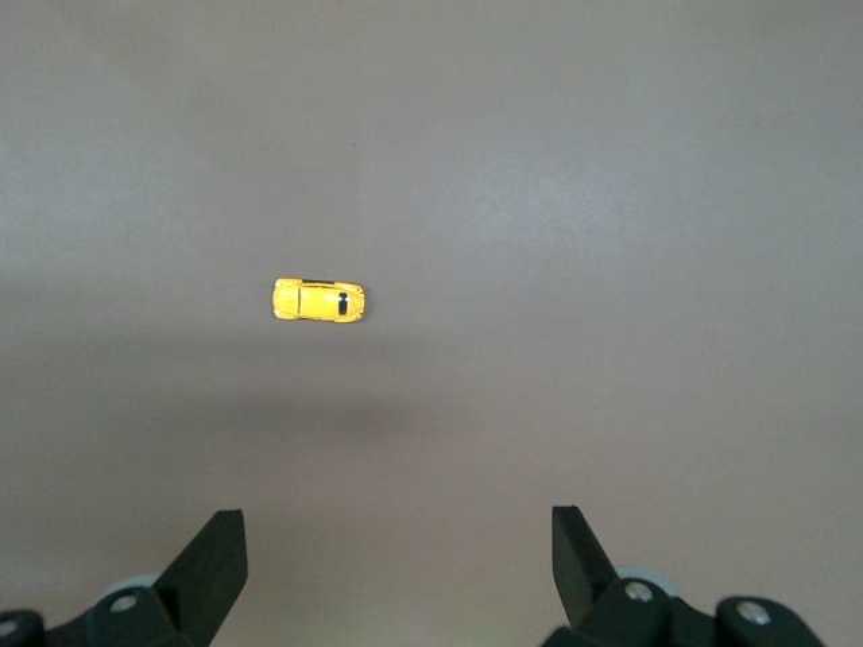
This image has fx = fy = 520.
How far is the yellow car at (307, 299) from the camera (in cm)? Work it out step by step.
Actual size ≈ 10.2 cm
Edge pixels: (272, 297), (362, 303)
Size in the image = √((362 - 272)² + (303 - 297)²) = 90 px
Distance from the camera = focal length × actual size / size in the image = 520 × 10.2 / 90 = 58.9 cm
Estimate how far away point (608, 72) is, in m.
0.579
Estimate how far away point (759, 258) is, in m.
0.599
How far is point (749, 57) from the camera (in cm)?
57.3
